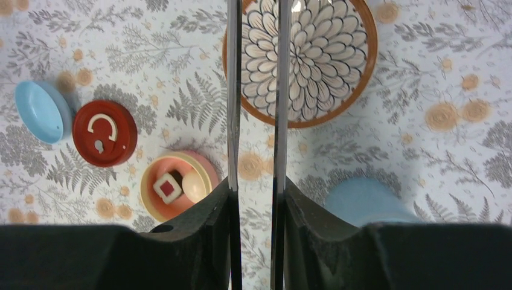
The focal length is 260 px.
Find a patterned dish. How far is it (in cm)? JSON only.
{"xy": [333, 45], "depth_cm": 36.0}
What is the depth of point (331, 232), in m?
0.07
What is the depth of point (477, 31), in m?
0.33
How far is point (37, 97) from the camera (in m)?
0.46
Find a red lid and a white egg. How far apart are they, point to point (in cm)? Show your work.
Red lid: at (104, 124), depth ≈ 43.9 cm
White egg: at (192, 185), depth ≈ 39.0 cm
Difference across the image ≈ 19.0 cm
Depth difference = 43.9 - 39.0 = 4.9 cm
Total distance = √(difference across the image² + depth difference²) = √(19.0² + 4.9²) = 19.6 cm
